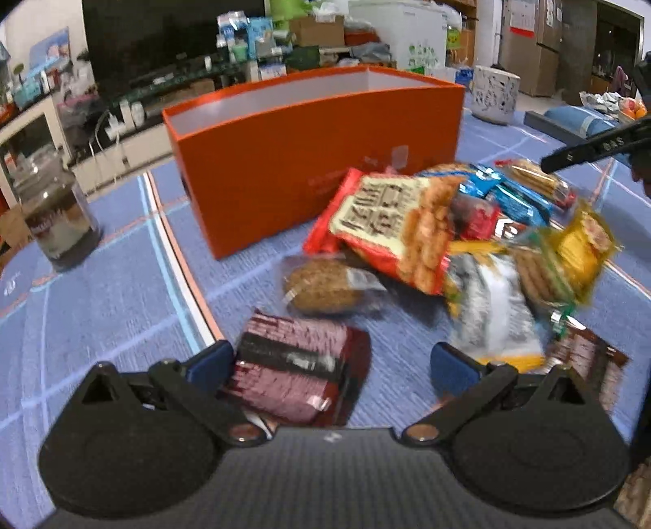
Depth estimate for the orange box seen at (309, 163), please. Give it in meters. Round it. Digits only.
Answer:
0.22
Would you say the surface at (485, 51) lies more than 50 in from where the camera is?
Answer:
yes
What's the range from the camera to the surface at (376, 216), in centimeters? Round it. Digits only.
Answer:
19
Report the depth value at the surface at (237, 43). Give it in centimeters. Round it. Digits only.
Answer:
115
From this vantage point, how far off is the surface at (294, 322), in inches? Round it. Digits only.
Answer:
6
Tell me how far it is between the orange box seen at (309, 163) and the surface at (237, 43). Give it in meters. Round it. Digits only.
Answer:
1.49
